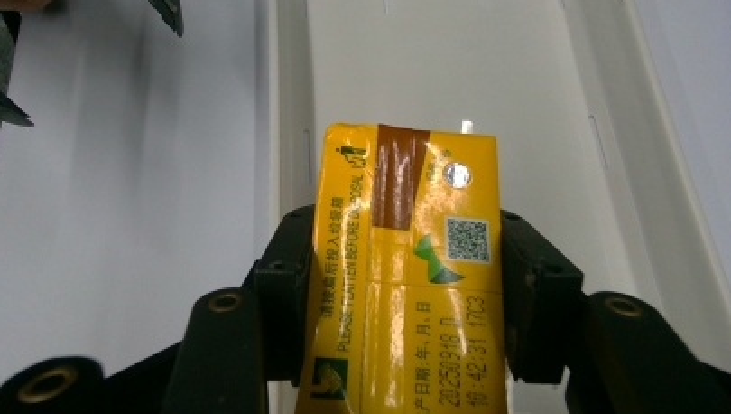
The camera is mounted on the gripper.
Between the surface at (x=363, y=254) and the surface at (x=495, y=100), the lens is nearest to the surface at (x=363, y=254).
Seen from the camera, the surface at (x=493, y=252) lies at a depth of 8 cm.
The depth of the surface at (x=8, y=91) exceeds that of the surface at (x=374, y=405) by 17 cm.
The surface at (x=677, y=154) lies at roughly 20 cm from the camera.
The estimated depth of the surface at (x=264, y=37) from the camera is 26 cm.
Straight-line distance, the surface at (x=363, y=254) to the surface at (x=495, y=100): 21 cm.
